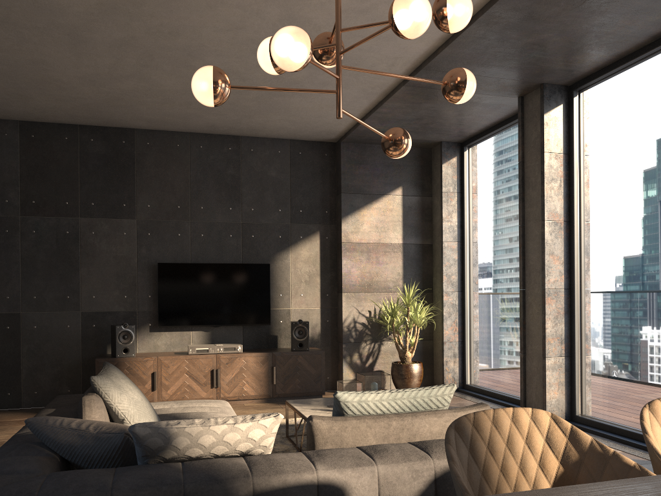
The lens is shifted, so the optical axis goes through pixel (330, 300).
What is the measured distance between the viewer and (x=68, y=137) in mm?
6170

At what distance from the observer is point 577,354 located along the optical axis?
502 cm

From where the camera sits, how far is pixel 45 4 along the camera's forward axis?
3.68 m

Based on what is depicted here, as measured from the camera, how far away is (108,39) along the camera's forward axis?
418 cm

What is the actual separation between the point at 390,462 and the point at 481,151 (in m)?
5.33

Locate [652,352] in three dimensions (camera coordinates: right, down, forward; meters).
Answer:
(2.41, 0.39, 4.27)

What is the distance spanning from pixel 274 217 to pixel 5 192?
2872 mm

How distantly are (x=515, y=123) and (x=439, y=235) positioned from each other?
1.61m

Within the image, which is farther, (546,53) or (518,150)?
(518,150)

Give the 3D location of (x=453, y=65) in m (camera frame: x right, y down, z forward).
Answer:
(0.99, -1.89, 4.59)

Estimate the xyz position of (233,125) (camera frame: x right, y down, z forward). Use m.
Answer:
(-1.07, -1.93, 6.29)

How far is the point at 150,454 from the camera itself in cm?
191

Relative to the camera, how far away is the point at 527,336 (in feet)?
17.4

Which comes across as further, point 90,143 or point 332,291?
point 332,291

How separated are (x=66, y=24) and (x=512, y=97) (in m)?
3.80

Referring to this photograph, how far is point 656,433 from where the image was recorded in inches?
66.0

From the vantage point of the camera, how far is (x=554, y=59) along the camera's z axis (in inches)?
177

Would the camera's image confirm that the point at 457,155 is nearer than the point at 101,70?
No

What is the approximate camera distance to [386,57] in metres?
4.54

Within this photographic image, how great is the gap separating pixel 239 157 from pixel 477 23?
3.48 m

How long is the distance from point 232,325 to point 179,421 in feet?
15.2

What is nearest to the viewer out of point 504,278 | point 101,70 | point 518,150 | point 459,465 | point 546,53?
point 459,465

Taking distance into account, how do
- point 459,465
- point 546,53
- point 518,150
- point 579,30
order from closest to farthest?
1. point 459,465
2. point 579,30
3. point 546,53
4. point 518,150
